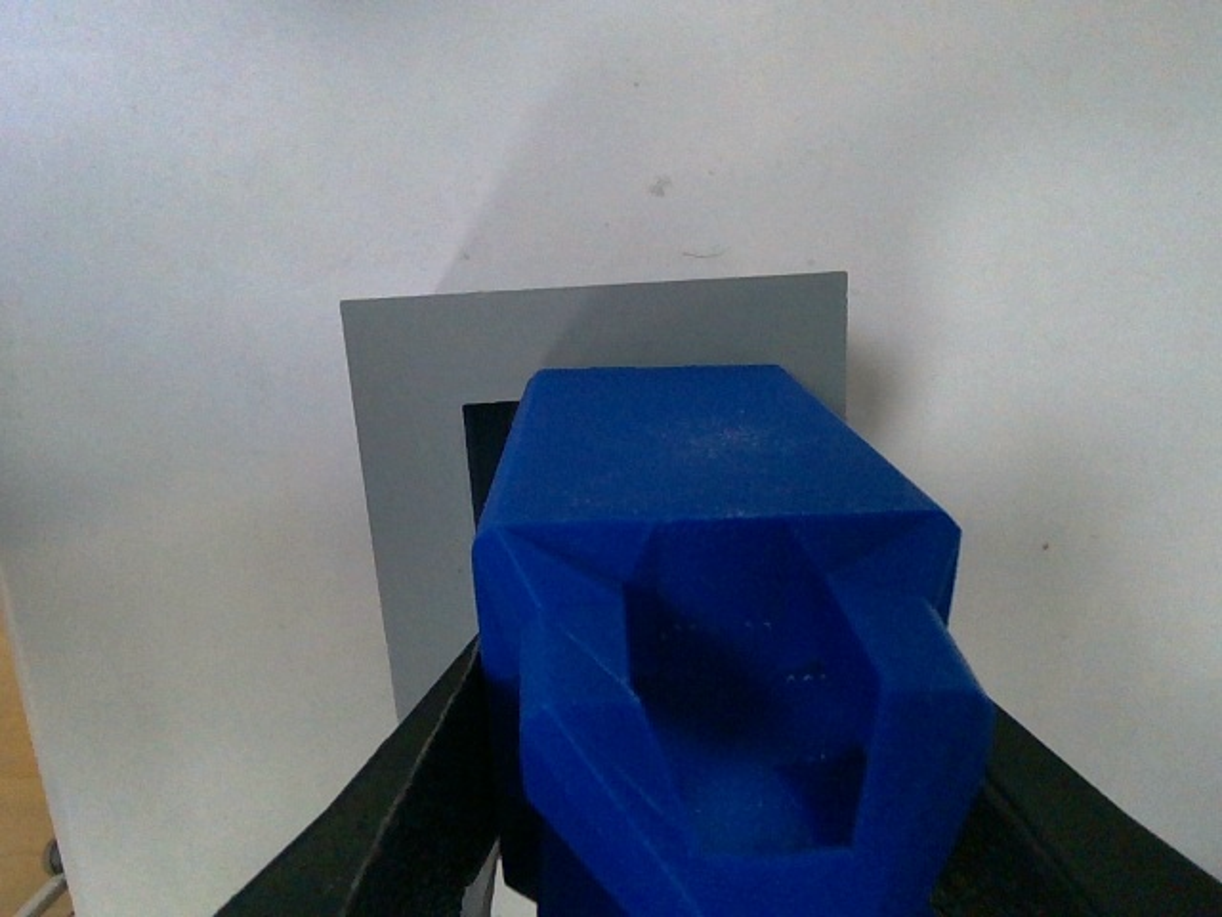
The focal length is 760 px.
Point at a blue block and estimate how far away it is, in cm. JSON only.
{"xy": [745, 715], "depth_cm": 7.1}
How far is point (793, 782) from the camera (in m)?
0.07
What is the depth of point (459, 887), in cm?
7.5
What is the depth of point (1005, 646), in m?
0.24
